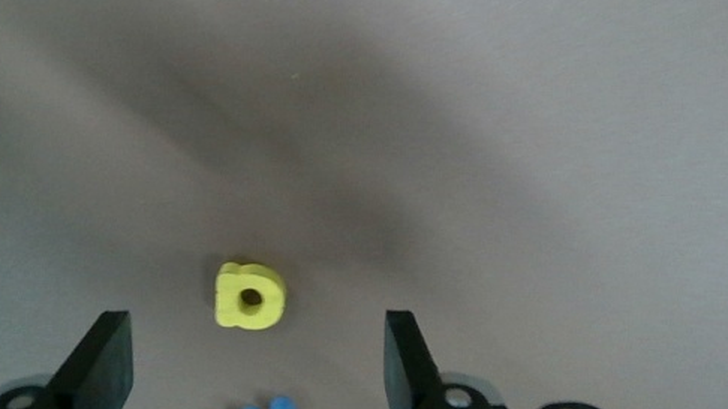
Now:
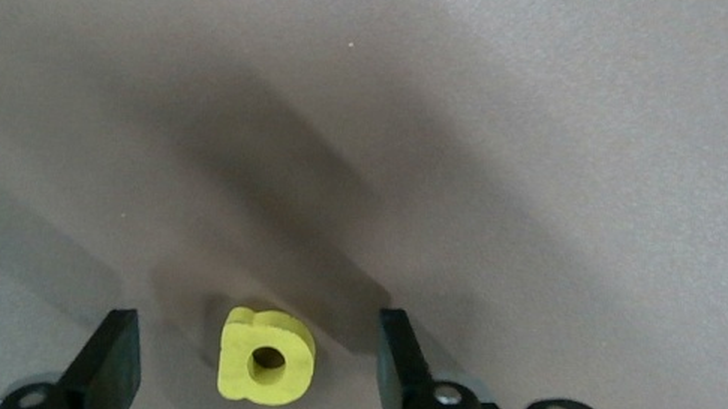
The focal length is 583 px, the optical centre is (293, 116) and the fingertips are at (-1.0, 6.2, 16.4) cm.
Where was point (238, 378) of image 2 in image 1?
[230, 312]
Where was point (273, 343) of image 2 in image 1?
[254, 286]
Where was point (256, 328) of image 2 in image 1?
[241, 276]
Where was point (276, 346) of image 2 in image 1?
[256, 288]
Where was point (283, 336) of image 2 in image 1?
[261, 281]
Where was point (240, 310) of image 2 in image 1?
[228, 264]
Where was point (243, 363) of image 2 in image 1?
[233, 301]
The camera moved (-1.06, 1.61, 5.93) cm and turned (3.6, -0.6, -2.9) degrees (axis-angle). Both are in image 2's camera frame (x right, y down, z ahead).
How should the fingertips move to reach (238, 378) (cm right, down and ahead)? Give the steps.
Same point in image 1: (230, 312)
Lens distortion: small
Corrected for the turn = (230, 312) rotated by (-3.6, 0.6, 2.9) degrees = (224, 350)
Parallax in y = 350 - 378 = -28 px
Pixels from centre = 350 - 116 = 234 px
Depth = (focal length * move down - pixels from centre * move ahead) / parallax = (583 * 1.61 - 234 * 5.93) / (-28) = (938.63 - 1387.62) / (-28) = -448.99 / (-28) = 16.0 cm
Right of the camera = (x - centre x) * depth / focal length = (238 - 293) * 16.0 / 583 = -1.5 cm
Down from the camera = (y - centre y) * depth / focal length = (378 - 116) * 16.0 / 583 = 7.2 cm
Offset = (right, down, depth) - fingertips = (-1.5, 7.2, 16.0) - (-1.0, 6.2, 16.4) = (-0.5, 1.0, -0.4) cm
If I closed now, would that point be between the fingertips? maybe
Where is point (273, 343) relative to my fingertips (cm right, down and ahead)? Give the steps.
Same point in image 1: (254, 286)
Lens distortion: small
Corrected for the turn = (254, 286) rotated by (-3.6, 0.6, 2.9) degrees = (250, 324)
Parallax in x = 250 - 273 = -23 px
Pixels from centre = 250 - 293 = -43 px
Depth = (focal length * move right - pixels from centre * move ahead) / parallax = (583 * (-1.06) - (-43) * 5.93) / (-23) = (-617.98 - (-254.99)) / (-23) = -362.99 / (-23) = 15.8 cm
Right of the camera = (x - centre x) * depth / focal length = (273 - 293) * 15.8 / 583 = -0.5 cm
Down from the camera = (y - centre y) * depth / focal length = (343 - 116) * 15.8 / 583 = 6.2 cm
Offset = (right, down, depth) - fingertips = (-0.5, 6.2, 15.8) - (-1.0, 6.2, 16.4) = (0.5, 0.0, -0.6) cm
If I closed now, would that point be between the fingertips? yes
